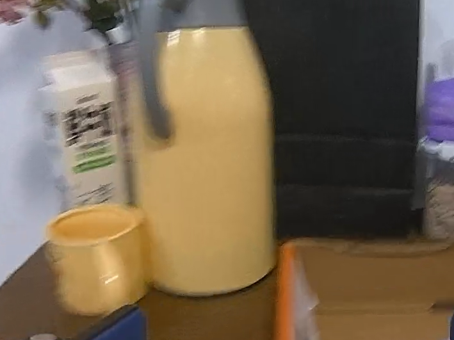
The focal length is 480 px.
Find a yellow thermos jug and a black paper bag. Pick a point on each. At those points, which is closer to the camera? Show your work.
Yellow thermos jug: pixel (201, 97), depth: about 40.1 cm
Black paper bag: pixel (336, 33), depth: about 52.4 cm
Compare the depths: 40.1 < 52.4
Answer: yellow thermos jug
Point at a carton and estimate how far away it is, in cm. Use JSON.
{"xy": [80, 93], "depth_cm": 48.0}
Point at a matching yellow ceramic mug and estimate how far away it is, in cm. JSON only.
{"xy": [95, 244], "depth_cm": 38.7}
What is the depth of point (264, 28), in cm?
53.0
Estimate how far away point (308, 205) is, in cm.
58.1
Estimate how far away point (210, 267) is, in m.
0.45
